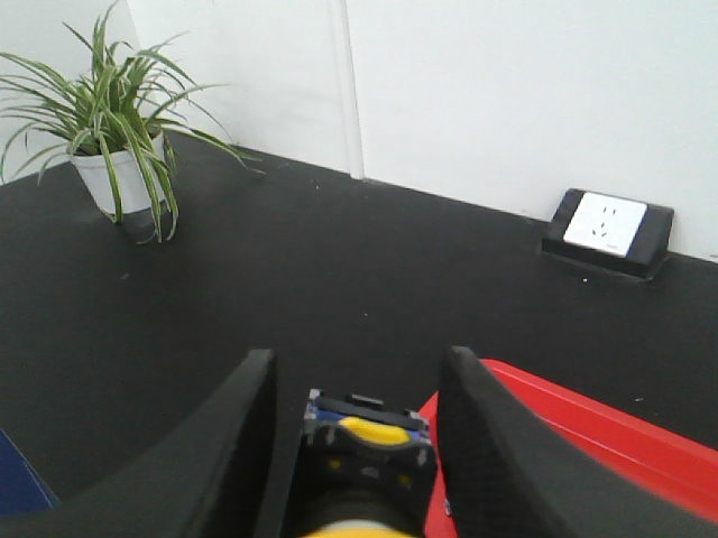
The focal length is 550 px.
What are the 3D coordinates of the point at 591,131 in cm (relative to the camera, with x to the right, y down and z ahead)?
(32.9, -17.0, 79.5)

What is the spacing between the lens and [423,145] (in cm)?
100.7

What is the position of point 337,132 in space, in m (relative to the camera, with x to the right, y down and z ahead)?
(-0.047, -0.242, 1.136)

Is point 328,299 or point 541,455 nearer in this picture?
point 541,455

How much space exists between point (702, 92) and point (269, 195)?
2.425 feet

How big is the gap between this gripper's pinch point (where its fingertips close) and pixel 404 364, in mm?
550

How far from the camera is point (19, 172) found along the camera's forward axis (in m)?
1.321

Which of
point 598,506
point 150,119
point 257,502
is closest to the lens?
point 598,506

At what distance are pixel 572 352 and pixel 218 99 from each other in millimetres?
1034

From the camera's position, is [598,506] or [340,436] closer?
[598,506]

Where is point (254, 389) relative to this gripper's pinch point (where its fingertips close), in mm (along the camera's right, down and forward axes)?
(-18, -6, -25)

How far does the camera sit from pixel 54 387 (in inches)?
27.31

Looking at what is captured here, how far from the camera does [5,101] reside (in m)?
1.276

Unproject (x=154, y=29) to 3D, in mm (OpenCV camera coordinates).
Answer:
(-508, -548, 1380)

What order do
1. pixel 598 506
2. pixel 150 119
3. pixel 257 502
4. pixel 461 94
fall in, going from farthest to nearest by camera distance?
pixel 150 119 → pixel 461 94 → pixel 257 502 → pixel 598 506

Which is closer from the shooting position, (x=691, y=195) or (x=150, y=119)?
(x=691, y=195)

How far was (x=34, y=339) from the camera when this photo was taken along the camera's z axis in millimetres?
782

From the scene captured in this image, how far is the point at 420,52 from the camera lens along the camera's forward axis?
0.918m

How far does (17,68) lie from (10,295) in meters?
0.650

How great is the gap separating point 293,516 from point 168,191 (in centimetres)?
99.2

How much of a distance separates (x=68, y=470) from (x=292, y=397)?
0.239 metres

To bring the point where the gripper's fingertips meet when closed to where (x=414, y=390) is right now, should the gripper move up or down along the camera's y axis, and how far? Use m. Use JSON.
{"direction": "down", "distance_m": 0.126}

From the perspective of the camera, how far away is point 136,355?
72.7 centimetres

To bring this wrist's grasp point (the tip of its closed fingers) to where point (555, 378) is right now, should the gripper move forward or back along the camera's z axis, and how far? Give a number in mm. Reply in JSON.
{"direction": "forward", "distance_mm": 492}

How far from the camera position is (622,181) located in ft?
2.623

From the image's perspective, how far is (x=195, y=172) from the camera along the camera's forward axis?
126.3cm
